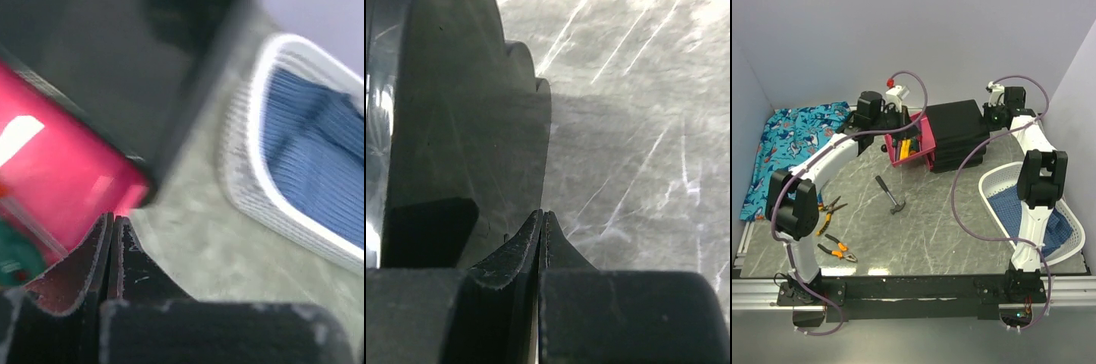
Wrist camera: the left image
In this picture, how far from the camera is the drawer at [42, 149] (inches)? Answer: 9.3 in
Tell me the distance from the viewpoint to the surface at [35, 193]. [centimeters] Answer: 23.3 cm
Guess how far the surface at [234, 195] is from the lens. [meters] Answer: 0.458 m
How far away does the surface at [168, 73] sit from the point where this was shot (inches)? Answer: 9.3 in
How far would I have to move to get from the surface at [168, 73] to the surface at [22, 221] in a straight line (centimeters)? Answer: 12.2 cm
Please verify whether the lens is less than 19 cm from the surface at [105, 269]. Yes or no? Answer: yes
